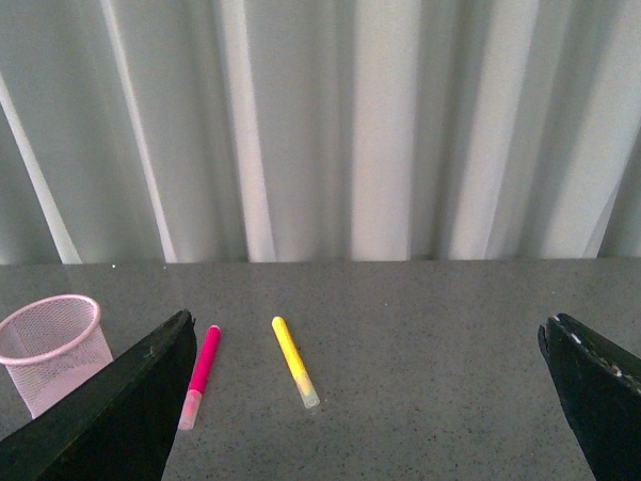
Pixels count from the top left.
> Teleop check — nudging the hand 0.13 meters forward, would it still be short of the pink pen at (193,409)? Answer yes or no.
yes
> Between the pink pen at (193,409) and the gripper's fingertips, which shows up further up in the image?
the gripper's fingertips
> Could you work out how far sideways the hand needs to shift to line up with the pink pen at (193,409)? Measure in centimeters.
14.0 centimeters to the left
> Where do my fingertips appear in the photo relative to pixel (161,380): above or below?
above
